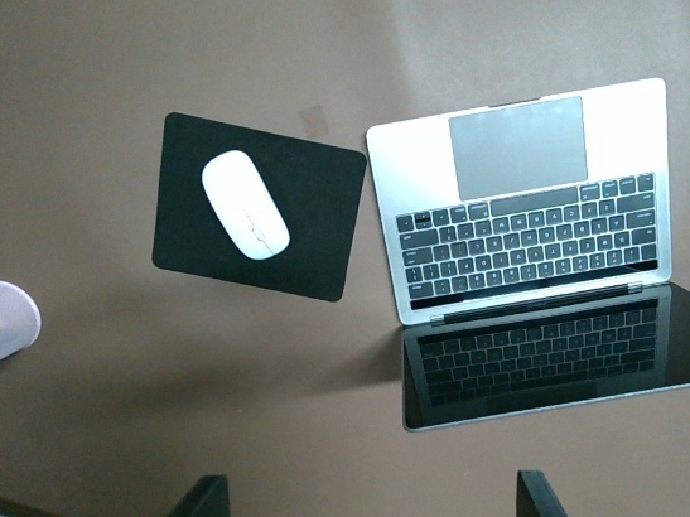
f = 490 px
How far laterally do the gripper fingers have to travel to be aligned with the silver-grey laptop near 521,204 in cm?
Right: 13.0 centimetres.
what's the side-to-side gap from the fingers to the keyboard near 466,250
[cm]
Right: 7.3 centimetres.
How much further along its pointing direction must the tool tip go to reach the level of the silver-grey laptop near 521,204 in cm?
35.7 centimetres.
What distance is the keyboard near 466,250 from the camera at in cm?
51.9 centimetres.
